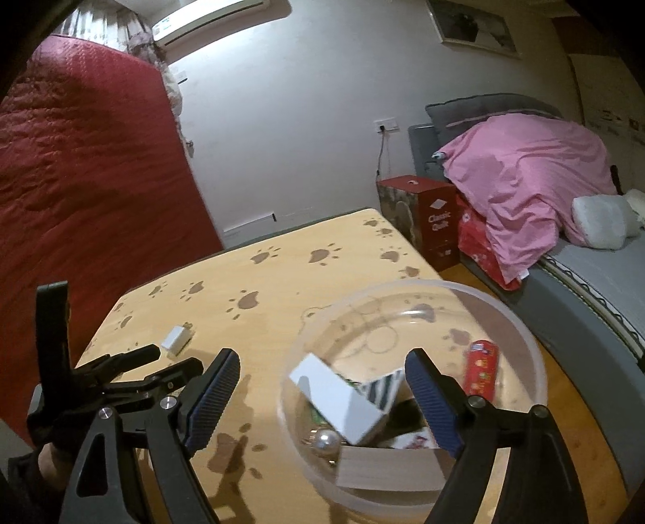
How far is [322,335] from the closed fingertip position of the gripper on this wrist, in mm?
150

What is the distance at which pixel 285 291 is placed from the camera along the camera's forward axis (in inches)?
14.50

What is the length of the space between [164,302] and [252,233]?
1.381 m

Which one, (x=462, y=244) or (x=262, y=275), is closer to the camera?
(x=262, y=275)

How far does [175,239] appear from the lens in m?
1.075

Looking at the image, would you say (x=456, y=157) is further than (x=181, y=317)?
Yes

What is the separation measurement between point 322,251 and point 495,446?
0.409 m

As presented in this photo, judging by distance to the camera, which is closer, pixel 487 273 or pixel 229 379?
pixel 229 379

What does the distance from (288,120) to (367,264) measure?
58.42 inches

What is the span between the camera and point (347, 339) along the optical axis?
0.863 feet

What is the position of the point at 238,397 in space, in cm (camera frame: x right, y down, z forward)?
(-9.0, 11.9, 23.2)

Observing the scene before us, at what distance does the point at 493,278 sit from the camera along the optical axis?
3.482 feet

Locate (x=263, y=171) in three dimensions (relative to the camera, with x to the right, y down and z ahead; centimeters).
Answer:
(-41.4, -76.8, 153.9)

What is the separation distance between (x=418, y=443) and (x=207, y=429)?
13.9cm

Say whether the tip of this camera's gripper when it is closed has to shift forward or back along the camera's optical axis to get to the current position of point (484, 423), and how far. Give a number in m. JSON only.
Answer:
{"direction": "back", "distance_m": 0.071}

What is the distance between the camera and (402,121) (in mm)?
1430

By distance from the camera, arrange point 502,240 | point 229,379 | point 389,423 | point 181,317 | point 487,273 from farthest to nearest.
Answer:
point 487,273 → point 502,240 → point 181,317 → point 389,423 → point 229,379

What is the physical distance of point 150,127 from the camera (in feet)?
2.937

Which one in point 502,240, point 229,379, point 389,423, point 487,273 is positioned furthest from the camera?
point 487,273

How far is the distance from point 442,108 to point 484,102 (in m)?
0.416

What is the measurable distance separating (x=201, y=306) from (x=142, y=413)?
0.367 m

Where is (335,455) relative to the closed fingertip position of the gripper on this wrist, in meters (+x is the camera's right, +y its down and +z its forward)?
(0.006, 0.078, 0.009)

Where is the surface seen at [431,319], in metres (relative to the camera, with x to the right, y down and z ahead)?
(0.117, 0.038, 0.252)

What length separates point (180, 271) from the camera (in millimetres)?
557

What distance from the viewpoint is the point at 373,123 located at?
143.2cm

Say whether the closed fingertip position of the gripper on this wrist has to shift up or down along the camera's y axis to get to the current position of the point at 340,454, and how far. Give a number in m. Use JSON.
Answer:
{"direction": "down", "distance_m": 0.075}

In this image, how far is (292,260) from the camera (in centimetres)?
43.9
